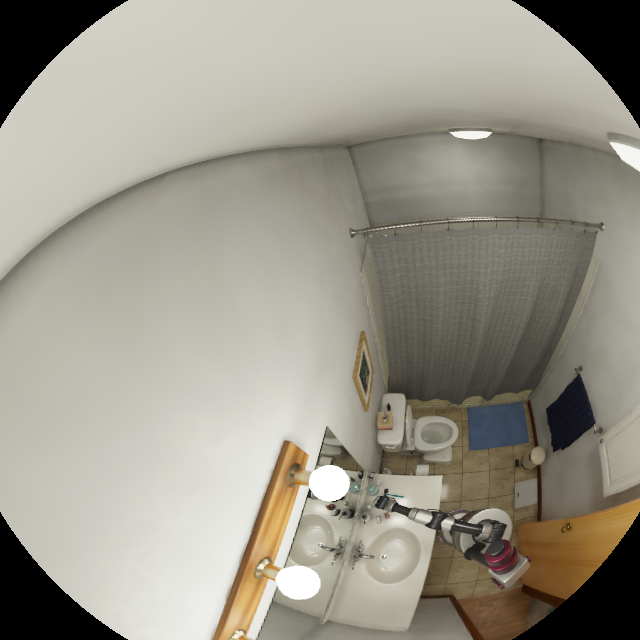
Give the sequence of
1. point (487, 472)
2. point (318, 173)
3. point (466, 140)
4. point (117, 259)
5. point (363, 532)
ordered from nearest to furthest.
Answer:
point (117, 259) → point (318, 173) → point (363, 532) → point (466, 140) → point (487, 472)

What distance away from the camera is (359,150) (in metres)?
1.537

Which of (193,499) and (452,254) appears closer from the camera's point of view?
(193,499)

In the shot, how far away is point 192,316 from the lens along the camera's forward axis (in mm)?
298

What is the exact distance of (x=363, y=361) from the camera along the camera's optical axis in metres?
1.248

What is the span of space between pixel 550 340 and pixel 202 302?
2372mm

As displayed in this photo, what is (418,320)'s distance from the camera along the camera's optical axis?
156.8cm

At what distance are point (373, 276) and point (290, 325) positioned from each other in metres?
1.419

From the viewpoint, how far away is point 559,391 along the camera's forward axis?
1179mm

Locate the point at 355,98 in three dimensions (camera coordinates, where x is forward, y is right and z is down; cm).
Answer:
(21.9, 5.4, -33.5)

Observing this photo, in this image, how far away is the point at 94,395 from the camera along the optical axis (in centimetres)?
14.8

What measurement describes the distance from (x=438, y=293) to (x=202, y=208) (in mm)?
1415

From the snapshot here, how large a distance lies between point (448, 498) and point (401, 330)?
1.861 metres

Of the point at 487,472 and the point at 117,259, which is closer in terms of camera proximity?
the point at 117,259

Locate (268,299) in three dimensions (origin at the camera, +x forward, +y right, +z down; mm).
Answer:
(484, -113, -45)

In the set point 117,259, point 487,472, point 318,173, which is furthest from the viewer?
point 487,472

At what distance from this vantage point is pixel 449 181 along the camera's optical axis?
1489 millimetres

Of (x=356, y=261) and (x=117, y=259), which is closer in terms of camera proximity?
(x=117, y=259)

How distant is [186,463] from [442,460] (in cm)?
237.4

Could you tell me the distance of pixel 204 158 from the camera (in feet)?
0.930

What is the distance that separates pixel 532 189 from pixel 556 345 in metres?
1.494

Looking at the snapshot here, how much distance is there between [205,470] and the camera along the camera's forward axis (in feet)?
0.892

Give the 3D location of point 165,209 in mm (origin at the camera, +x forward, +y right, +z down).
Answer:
(244, -224, -160)
